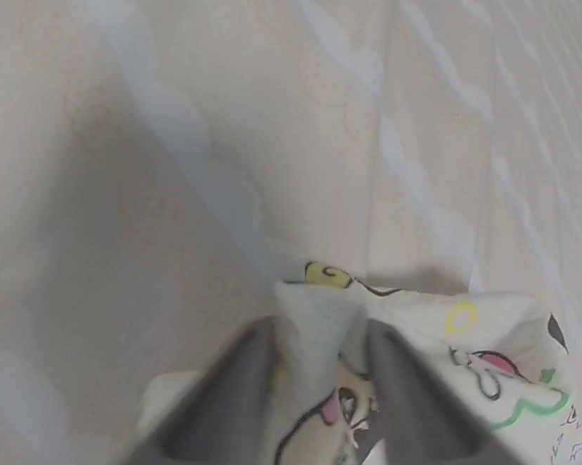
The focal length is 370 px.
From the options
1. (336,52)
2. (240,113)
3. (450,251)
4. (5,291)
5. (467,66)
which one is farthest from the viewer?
(467,66)

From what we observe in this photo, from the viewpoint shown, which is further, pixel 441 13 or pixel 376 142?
pixel 441 13

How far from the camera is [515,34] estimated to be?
24.7 cm

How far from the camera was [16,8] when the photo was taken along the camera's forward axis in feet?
0.251

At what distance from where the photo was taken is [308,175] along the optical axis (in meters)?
0.124

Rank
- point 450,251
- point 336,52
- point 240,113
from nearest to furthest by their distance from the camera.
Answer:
point 240,113
point 336,52
point 450,251

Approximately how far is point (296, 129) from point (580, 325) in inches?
11.79

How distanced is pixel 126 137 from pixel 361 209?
0.083 m

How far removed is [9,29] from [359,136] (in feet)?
0.402

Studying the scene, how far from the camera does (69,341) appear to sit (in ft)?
0.276

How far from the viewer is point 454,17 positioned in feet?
0.626

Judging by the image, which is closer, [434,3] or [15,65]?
[15,65]

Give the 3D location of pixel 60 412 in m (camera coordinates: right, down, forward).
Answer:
(-0.055, 0.046, 0.081)

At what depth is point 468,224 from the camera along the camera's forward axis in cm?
17.2

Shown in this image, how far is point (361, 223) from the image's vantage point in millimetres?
134

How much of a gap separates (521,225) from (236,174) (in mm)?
189

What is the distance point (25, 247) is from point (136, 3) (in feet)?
0.254

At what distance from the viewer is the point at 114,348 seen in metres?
0.089

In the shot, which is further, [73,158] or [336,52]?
[336,52]

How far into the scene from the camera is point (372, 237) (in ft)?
0.446

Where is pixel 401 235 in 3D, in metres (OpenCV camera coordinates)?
(0.044, 0.002, 0.144)

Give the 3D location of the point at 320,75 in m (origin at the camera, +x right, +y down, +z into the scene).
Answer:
(0.011, -0.059, 0.129)

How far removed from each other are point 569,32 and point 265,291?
0.551 meters
